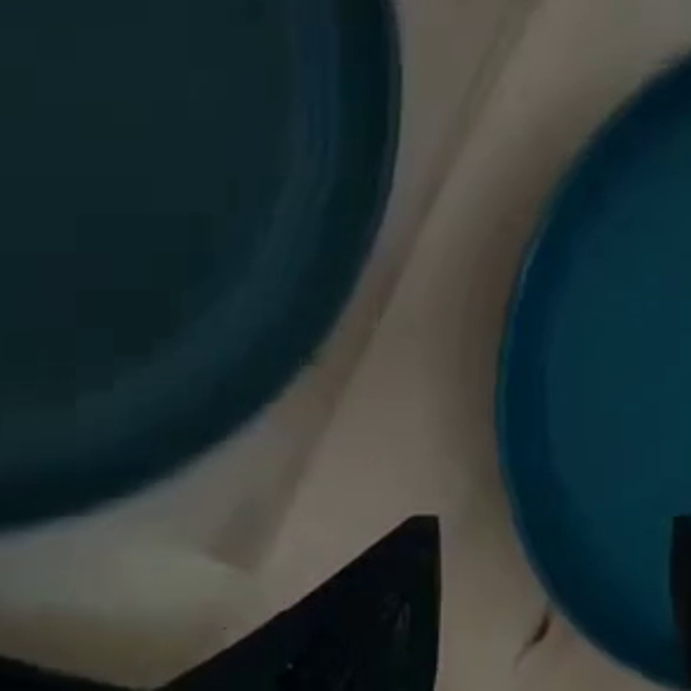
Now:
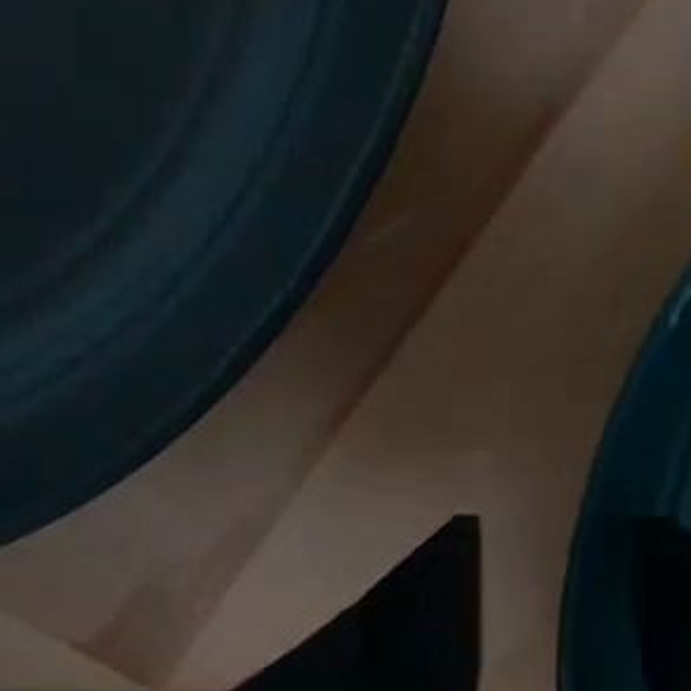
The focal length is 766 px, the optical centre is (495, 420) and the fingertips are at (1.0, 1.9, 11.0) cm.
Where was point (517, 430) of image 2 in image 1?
[442, 359]
